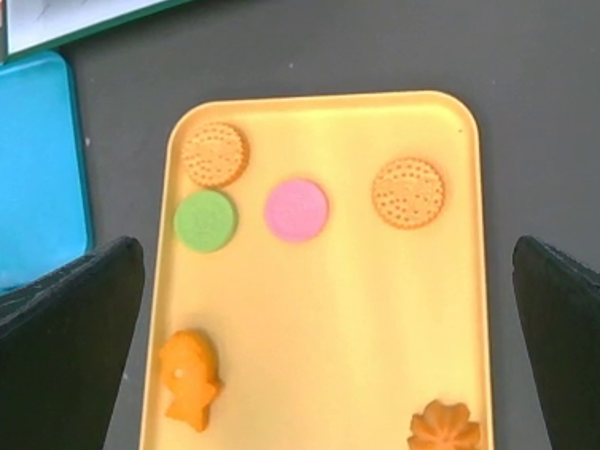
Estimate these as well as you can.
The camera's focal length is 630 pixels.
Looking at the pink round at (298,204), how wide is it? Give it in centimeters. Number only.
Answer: 4
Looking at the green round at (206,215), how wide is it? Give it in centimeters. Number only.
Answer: 4
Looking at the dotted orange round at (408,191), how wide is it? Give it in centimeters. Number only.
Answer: 5
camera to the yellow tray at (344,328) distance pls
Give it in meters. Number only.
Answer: 0.41
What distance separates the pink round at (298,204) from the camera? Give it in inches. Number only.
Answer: 17
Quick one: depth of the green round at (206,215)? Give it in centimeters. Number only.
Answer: 44
